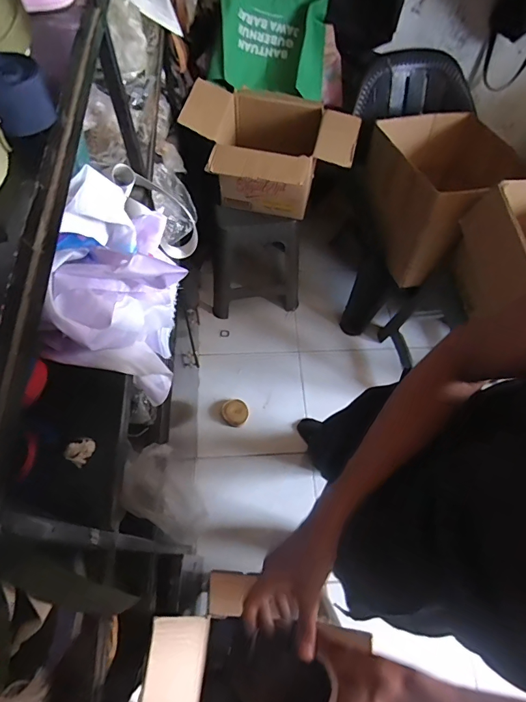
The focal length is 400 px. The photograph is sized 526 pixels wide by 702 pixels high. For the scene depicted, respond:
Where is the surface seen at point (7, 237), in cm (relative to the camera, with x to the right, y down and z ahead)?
(-18.3, -8.2, 29.0)

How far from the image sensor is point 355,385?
1.513 metres

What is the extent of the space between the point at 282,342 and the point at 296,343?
0.054 metres

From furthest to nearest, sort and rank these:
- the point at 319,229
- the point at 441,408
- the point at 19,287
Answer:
the point at 319,229 → the point at 441,408 → the point at 19,287

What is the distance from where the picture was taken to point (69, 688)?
0.375 m

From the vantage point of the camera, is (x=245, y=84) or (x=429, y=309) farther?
(x=429, y=309)

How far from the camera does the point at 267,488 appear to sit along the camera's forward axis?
4.411ft

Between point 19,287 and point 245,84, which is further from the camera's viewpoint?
point 245,84

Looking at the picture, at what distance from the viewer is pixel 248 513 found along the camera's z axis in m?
1.297

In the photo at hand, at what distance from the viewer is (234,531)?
1.258 metres

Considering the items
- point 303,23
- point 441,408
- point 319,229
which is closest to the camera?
point 441,408

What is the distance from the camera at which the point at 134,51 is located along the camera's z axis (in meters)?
0.657

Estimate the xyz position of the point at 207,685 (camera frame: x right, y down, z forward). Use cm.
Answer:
(-8.9, 54.2, 65.5)

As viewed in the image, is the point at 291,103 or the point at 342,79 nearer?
the point at 291,103

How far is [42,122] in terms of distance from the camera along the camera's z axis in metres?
0.334

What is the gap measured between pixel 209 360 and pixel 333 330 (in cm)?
50.3

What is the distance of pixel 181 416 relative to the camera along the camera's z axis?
1.411 m

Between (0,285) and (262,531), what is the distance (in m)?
1.185

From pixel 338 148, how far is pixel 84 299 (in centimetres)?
88.6

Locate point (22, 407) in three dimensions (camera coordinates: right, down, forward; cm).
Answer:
(-28.3, 6.6, 47.6)

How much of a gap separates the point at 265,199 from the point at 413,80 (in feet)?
2.237

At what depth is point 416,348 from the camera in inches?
61.82

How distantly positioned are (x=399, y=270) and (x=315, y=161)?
1.482 feet
